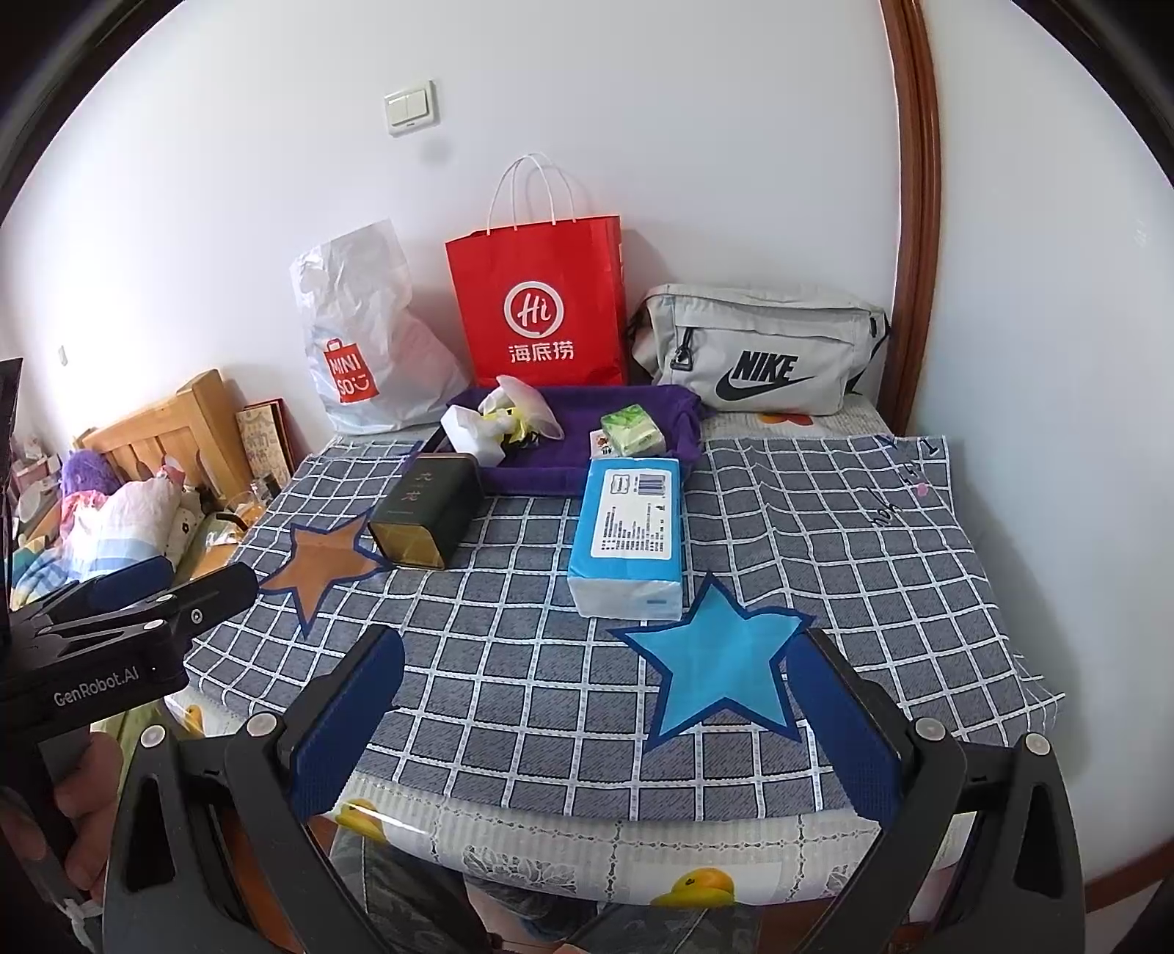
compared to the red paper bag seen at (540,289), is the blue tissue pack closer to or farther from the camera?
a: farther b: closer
b
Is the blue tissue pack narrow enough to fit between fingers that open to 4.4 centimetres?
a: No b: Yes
a
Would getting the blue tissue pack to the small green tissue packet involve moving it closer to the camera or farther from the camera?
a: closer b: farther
b
